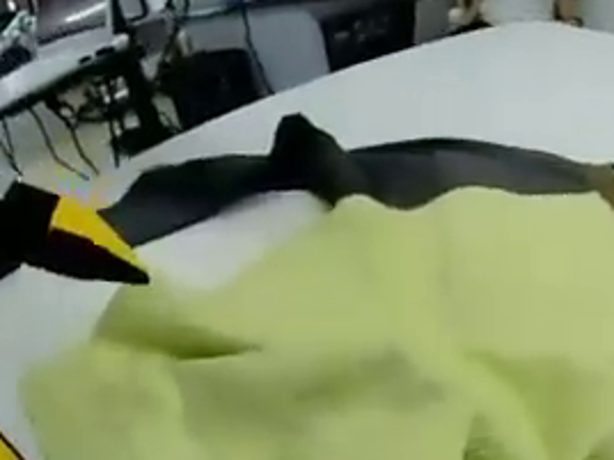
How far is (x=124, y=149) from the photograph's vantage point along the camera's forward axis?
9.914 feet

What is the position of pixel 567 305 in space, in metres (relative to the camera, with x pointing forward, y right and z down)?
(0.211, 0.128, 0.032)

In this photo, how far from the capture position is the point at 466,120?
445 millimetres

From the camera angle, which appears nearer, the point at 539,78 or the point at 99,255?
the point at 99,255

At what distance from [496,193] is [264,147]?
0.234 m

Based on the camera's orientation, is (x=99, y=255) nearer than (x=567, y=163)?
Yes

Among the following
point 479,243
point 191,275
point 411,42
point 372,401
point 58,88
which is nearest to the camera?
point 372,401

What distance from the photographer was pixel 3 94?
0.524m

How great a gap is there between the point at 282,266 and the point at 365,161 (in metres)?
0.132

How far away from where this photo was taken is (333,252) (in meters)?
0.281

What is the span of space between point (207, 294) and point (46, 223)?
0.115m

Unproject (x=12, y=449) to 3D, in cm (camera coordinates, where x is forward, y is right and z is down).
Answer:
(10.7, -8.2, 5.9)

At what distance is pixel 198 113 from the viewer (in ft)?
8.551

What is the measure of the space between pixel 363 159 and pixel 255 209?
3.65 inches

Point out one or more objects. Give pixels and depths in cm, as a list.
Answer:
- tabletop (608,76): 54.5 cm
- yellow shirt (470,362): 19.1 cm

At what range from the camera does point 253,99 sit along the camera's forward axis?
249.1cm

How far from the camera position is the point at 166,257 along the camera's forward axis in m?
0.325

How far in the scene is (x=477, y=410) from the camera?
0.161 m
